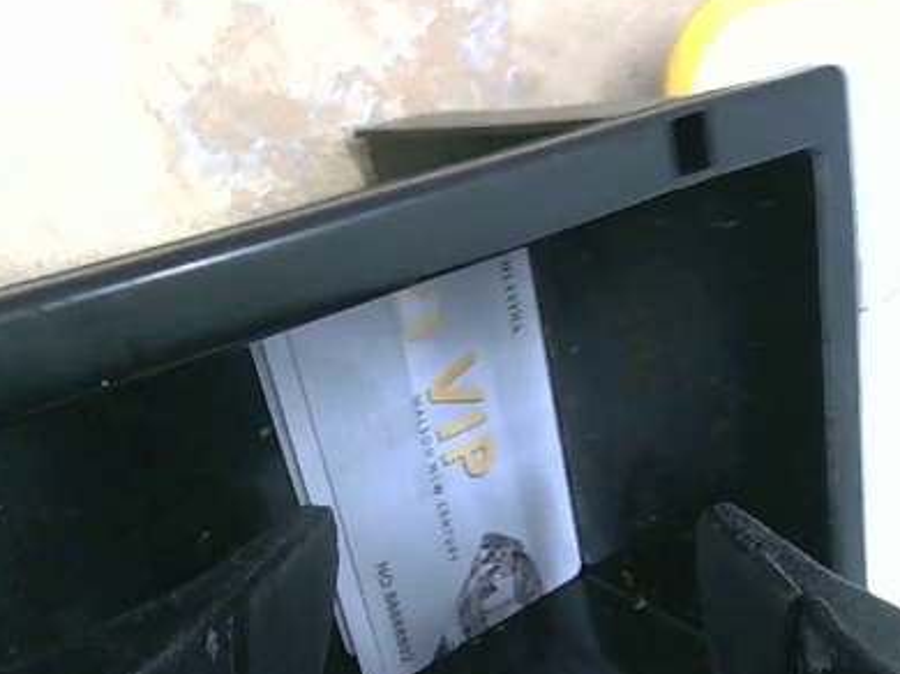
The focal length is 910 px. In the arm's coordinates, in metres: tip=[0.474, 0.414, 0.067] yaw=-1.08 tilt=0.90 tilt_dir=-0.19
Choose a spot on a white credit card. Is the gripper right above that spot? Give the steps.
White credit card: pixel (411, 400)
Where the gripper would land: (393, 468)
Error right in the picture ≈ 0.005 m
Error up in the picture ≈ 0.013 m
Picture right, in the arm's axes = (cos(yaw), sin(yaw)) = (cos(-1.08), sin(-1.08)) = (0.471, -0.882)
Picture up, in the arm's axes = (-sin(yaw), cos(yaw)) = (0.882, 0.471)
Move = error right · picture right + error up · picture up = 0.005 · (0.471, -0.882) + 0.013 · (0.882, 0.471) = (0.014, 0.002) m
New position = tip + move = (0.474, 0.414) + (0.014, 0.002) = (0.488, 0.416) m
Length of the move = √(0.014² + 0.002²) = 0.014 m
Lined up (within 0.02 m)? 0.014 < 0.02, so yes
